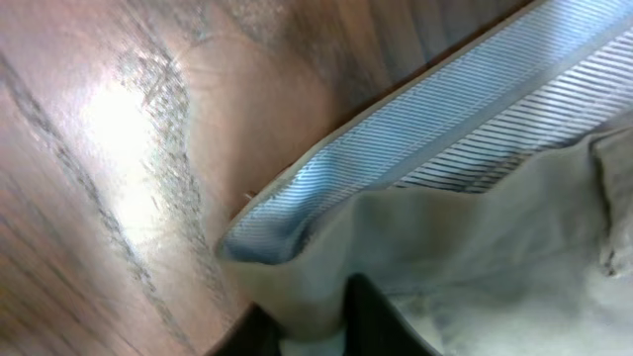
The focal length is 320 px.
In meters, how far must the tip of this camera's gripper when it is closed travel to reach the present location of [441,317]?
0.044

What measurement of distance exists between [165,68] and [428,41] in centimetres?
6.4

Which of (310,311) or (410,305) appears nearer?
(310,311)

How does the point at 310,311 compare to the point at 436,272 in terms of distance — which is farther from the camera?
the point at 436,272

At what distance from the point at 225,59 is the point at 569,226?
113 mm

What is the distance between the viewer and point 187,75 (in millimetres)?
75

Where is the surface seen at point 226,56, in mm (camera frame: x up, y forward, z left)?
(29, 75, 22)

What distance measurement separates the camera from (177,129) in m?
0.078

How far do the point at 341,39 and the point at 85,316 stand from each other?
0.103 metres

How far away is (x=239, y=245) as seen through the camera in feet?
0.285

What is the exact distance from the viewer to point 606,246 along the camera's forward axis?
104mm

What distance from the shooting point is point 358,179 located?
86 mm

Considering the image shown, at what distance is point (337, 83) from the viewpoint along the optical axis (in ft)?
0.266

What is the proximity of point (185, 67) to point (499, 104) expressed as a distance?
81 millimetres

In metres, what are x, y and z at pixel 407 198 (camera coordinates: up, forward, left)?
(-0.005, 0.088, -0.024)

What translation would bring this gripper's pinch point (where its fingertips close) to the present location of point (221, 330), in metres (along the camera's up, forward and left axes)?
(-0.013, 0.004, 0.029)

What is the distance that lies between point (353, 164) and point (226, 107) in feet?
0.115

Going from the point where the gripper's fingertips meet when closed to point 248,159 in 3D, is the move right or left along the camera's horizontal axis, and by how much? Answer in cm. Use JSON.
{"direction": "left", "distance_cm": 1.7}

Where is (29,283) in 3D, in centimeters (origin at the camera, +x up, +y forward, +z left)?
(-2.8, 8.4, 7.6)

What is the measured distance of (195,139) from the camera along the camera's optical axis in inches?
3.14

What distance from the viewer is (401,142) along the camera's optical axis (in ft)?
0.280

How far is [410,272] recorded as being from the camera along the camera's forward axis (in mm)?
95

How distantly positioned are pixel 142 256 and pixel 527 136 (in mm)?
111

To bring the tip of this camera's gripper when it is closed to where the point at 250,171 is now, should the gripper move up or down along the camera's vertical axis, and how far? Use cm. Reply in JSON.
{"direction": "up", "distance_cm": 3.6}
